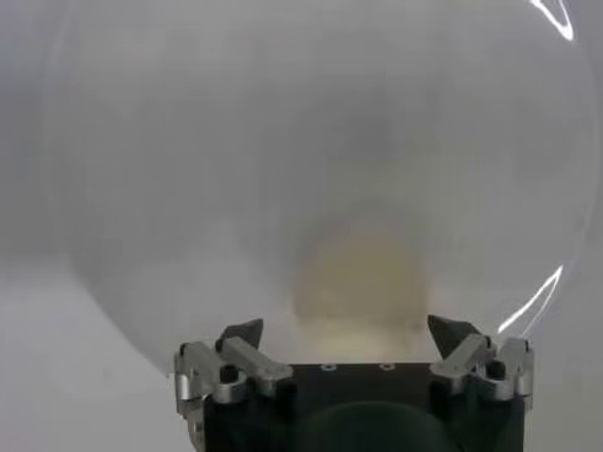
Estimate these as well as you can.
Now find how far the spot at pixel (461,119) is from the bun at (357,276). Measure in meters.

0.118 meters

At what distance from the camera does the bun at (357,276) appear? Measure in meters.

0.251 meters

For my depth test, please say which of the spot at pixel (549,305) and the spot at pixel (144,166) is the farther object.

the spot at pixel (549,305)

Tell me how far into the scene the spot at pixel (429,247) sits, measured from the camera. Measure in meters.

0.255 meters

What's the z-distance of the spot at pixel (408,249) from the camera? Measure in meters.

0.253 meters

